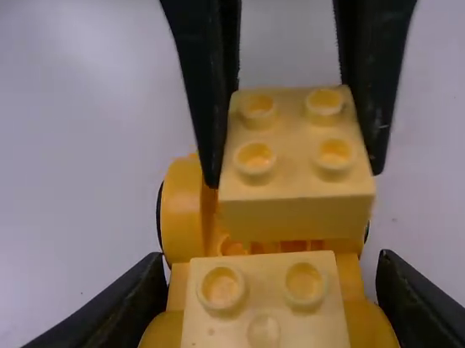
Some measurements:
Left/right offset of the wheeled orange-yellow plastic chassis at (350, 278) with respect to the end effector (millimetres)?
20 right
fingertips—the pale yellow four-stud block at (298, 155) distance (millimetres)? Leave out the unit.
40
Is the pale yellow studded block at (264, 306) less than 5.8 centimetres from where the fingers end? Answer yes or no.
Yes.
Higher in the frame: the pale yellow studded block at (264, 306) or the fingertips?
The fingertips.
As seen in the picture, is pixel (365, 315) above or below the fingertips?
Below.
